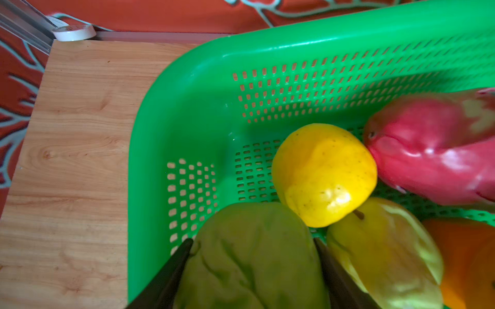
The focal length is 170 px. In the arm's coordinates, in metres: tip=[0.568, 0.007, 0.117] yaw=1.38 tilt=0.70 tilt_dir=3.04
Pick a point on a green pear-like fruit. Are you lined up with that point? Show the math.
Green pear-like fruit: at (251, 267)
Where the gripper would land, going straight down: (250, 248)
Error right in the picture ~ 0.002 m
Error up in the picture ~ 0.004 m
Picture right, in the arm's axes = (cos(yaw), sin(yaw)) = (cos(1.38), sin(1.38)) = (0.190, 0.982)
Picture up, in the arm's axes = (-sin(yaw), cos(yaw)) = (-0.982, 0.190)
Move = error right * picture right + error up * picture up = 0.002 * (0.190, 0.982) + 0.004 * (-0.982, 0.190) = (-0.004, 0.003) m
New position = tip + move = (0.568, 0.007) + (-0.004, 0.003) = (0.564, 0.010) m
Length of the move = sqrt((-0.004)**2 + 0.003**2) = 0.005 m
Lined up (within 0.02 m)? 0.005 < 0.02, so yes
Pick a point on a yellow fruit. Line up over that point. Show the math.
Yellow fruit: at (324, 174)
Where the gripper would land, going straight down: (250, 248)
Error right in the picture ~ 0.048 m
Error up in the picture ~ 0.039 m
Picture right, in the arm's axes = (cos(yaw), sin(yaw)) = (cos(1.38), sin(1.38)) = (0.190, 0.982)
Picture up, in the arm's axes = (-sin(yaw), cos(yaw)) = (-0.982, 0.190)
Move = error right * picture right + error up * picture up = 0.048 * (0.190, 0.982) + 0.039 * (-0.982, 0.190) = (-0.029, 0.055) m
New position = tip + move = (0.568, 0.007) + (-0.029, 0.055) = (0.539, 0.062) m
Length of the move = sqrt((-0.029)**2 + 0.055**2) = 0.062 m
Lined up to begin with (within 0.02 m)? 0.062 >= 0.02, so no
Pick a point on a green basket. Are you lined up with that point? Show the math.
Green basket: at (187, 80)
Where the gripper would land, going straight down: (250, 248)
Error right in the picture ~ -0.041 m
Error up in the picture ~ 0.096 m
Picture right, in the arm's axes = (cos(yaw), sin(yaw)) = (cos(1.38), sin(1.38)) = (0.190, 0.982)
Picture up, in the arm's axes = (-sin(yaw), cos(yaw)) = (-0.982, 0.190)
Move = error right * picture right + error up * picture up = -0.041 * (0.190, 0.982) + 0.096 * (-0.982, 0.190) = (-0.102, -0.022) m
New position = tip + move = (0.568, 0.007) + (-0.102, -0.022) = (0.466, -0.015) m
Length of the move = sqrt((-0.102)**2 + (-0.022)**2) = 0.104 m
Lined up (within 0.02 m)? 0.104 >= 0.02, so no
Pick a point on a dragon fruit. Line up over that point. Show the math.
Dragon fruit: at (434, 149)
Where the gripper would land, going straight down: (250, 248)
Error right in the picture ~ 0.117 m
Error up in the picture ~ 0.052 m
Picture right, in the arm's axes = (cos(yaw), sin(yaw)) = (cos(1.38), sin(1.38)) = (0.190, 0.982)
Picture up, in the arm's axes = (-sin(yaw), cos(yaw)) = (-0.982, 0.190)
Move = error right * picture right + error up * picture up = 0.117 * (0.190, 0.982) + 0.052 * (-0.982, 0.190) = (-0.029, 0.125) m
New position = tip + move = (0.568, 0.007) + (-0.029, 0.125) = (0.539, 0.132) m
Length of the move = sqrt((-0.029)**2 + 0.125**2) = 0.128 m
Lined up to begin with (within 0.02 m)? 0.128 >= 0.02, so no
